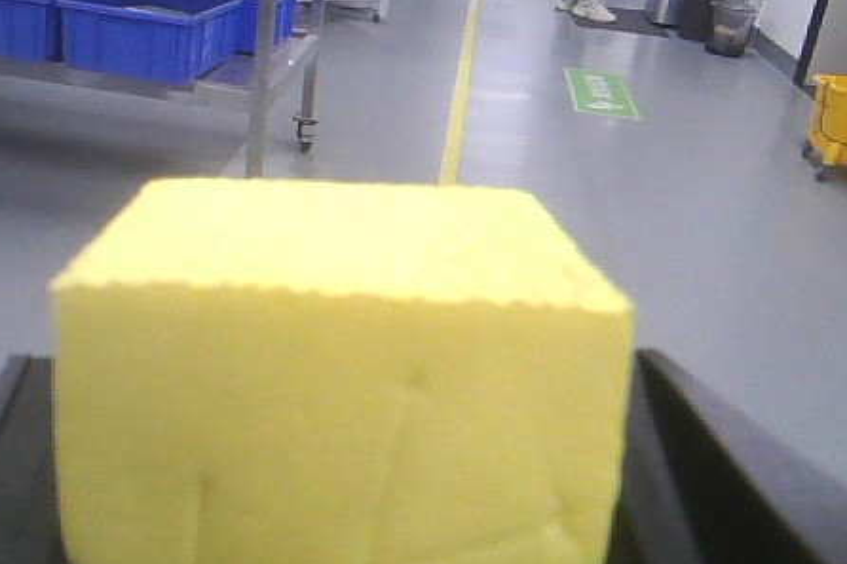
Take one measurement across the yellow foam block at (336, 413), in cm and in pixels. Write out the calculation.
Real span ≈ 4.7 cm
Edge pixels: (54, 413), (625, 413)
Span in pixels = 625 − 54 = 571 px
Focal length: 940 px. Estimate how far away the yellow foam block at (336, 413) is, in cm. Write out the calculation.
Depth = focal length × real span / span in pixels = 940 × 4.7 / 571 = 7.7 cm
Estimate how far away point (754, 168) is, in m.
3.339
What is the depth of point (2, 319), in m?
2.029
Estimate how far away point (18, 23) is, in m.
2.310
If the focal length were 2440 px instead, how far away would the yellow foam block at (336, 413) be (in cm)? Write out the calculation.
Depth = focal length × real span / span in pixels = 2440 × 4.7 / 571 = 20.1 cm
